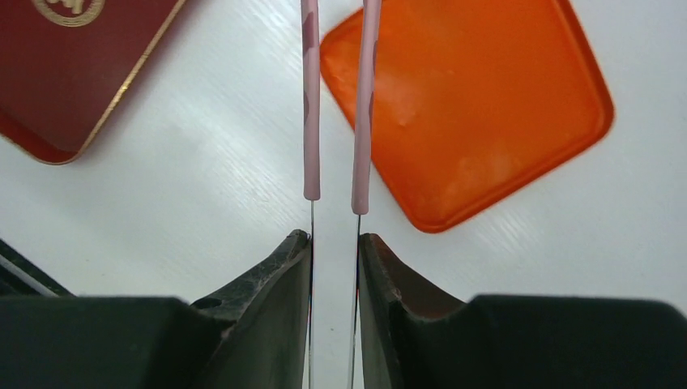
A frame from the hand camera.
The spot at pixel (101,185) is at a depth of 294 millimeters.
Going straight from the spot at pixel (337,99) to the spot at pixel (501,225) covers 178 millimeters.
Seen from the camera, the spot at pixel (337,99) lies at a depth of 277 millimeters.
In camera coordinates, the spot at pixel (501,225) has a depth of 304 millimeters.
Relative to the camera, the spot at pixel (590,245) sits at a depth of 309 millimeters.
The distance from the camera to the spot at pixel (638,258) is 312 millimeters.
